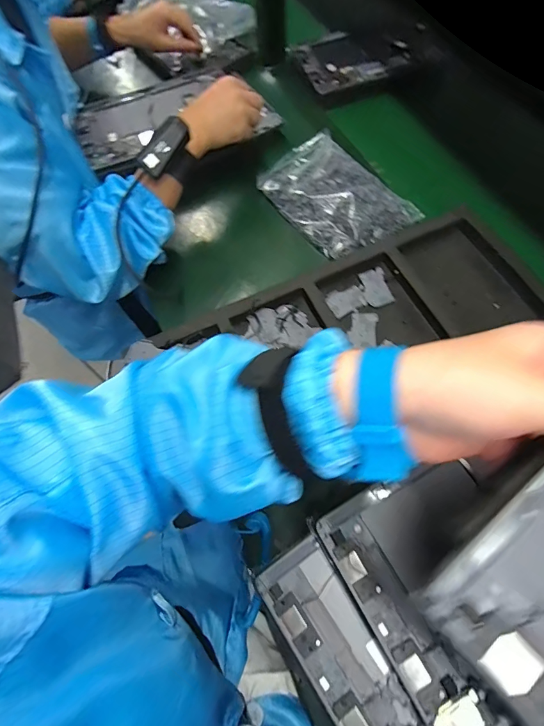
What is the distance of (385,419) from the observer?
0.177 metres

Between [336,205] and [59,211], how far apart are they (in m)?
0.344

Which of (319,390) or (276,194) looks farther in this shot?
(276,194)

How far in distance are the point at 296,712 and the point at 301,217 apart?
0.581 meters

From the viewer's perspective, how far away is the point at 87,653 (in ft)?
0.633

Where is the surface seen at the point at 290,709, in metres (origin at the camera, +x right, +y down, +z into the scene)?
(0.019, 0.341, 0.380)

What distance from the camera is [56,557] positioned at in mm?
190

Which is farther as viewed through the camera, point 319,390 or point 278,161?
point 278,161

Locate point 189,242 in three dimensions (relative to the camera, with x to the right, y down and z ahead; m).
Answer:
(-0.122, -0.177, 0.572)

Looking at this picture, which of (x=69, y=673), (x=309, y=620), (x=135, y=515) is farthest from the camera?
(x=309, y=620)

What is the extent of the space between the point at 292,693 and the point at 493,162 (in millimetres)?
873

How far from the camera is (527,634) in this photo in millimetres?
161

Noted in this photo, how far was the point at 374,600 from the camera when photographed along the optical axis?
28.0 cm

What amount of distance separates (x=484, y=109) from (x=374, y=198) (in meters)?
0.338

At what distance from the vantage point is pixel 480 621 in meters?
0.156

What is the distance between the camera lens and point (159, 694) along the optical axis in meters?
0.211

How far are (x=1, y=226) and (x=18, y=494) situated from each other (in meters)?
0.335

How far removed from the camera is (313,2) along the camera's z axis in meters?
0.923

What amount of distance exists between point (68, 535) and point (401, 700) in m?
0.254

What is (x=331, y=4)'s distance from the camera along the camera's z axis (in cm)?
92.5

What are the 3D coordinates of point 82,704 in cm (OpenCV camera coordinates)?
(-8.6, 15.5, 17.6)

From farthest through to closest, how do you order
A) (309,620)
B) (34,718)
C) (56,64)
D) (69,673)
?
1. (56,64)
2. (309,620)
3. (69,673)
4. (34,718)

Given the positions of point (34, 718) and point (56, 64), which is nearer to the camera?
point (34, 718)
